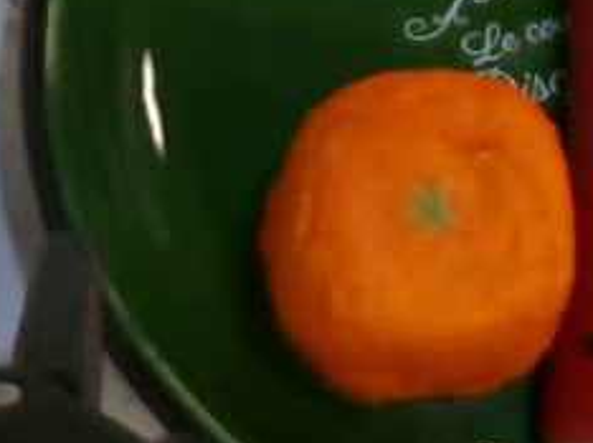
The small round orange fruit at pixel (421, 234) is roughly 2.4 inches across.
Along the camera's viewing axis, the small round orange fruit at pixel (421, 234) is 11.2 inches out.
